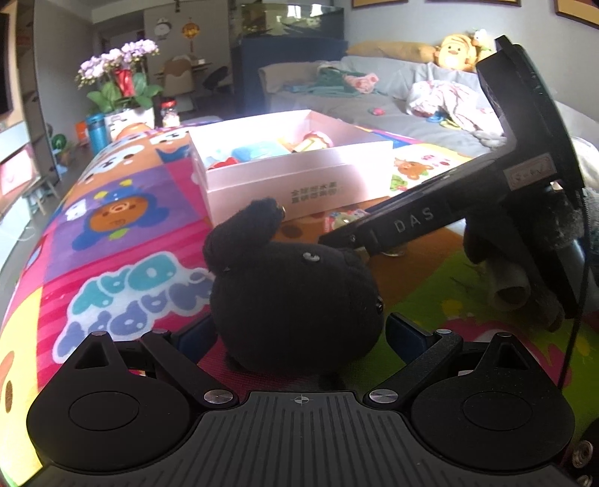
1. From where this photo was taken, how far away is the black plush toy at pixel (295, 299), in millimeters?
approx. 108 millimeters
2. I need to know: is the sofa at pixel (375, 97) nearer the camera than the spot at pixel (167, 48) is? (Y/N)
Y
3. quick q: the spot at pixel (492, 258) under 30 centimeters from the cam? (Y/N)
Y
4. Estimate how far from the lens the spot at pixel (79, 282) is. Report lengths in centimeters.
approx. 20.2 centimeters
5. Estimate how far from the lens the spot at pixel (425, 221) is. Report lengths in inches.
approx. 5.1 inches
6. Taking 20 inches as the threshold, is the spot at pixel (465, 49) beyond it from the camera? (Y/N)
Y
